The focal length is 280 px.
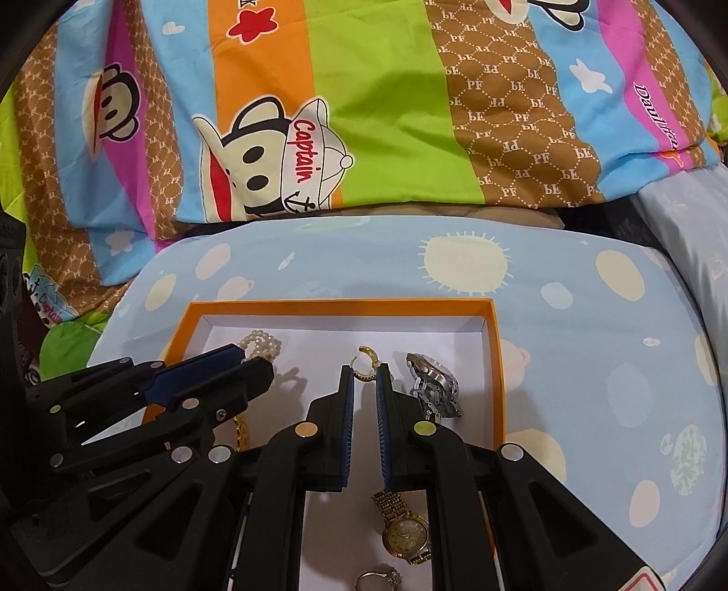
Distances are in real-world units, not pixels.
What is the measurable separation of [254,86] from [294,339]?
0.312 metres

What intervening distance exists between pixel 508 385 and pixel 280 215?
0.937ft

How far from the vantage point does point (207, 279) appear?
246 mm

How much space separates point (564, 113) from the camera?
7.71 inches

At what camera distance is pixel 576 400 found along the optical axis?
0.118 metres

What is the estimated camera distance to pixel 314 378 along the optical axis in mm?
163

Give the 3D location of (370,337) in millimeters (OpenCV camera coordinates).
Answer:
(3, 18, 170)

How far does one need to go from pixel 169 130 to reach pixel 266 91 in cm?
20.8

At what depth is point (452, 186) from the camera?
268 mm

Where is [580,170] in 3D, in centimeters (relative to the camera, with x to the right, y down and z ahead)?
(20.4, -13.0, 18.6)

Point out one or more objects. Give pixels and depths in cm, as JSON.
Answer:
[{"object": "blue pillow", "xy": [568, 327], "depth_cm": 14.4}]

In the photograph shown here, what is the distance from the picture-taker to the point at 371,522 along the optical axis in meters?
0.108

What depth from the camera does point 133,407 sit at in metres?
0.092

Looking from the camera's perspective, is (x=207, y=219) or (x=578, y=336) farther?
(x=207, y=219)

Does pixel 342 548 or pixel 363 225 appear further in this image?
pixel 363 225

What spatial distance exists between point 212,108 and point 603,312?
1.464 feet

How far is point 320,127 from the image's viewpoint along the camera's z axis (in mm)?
276

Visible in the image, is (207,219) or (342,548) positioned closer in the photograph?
(342,548)
